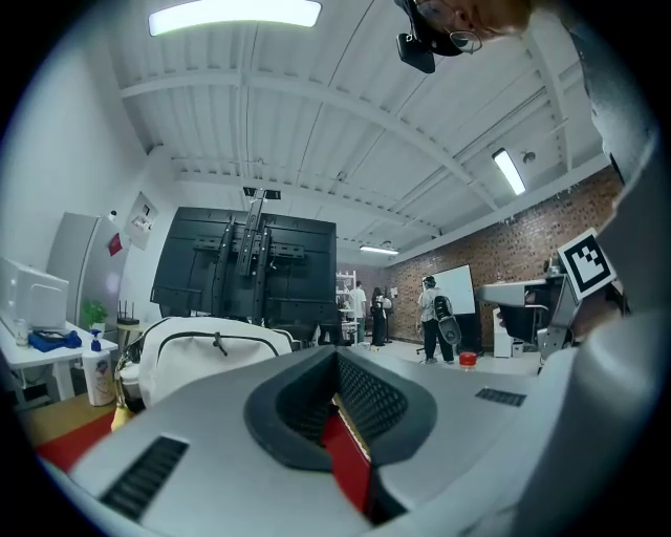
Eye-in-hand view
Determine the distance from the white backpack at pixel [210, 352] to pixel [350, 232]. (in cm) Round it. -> roughly 416 centimeters
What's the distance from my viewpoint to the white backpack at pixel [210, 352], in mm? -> Its depth is about 233 millimeters.
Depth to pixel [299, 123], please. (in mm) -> Pixel [299, 123] sits about 1440 millimeters away.
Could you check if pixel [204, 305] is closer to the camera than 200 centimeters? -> yes
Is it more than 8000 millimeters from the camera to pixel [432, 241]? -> no
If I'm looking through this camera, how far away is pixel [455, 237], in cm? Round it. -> Depth: 335 centimeters.
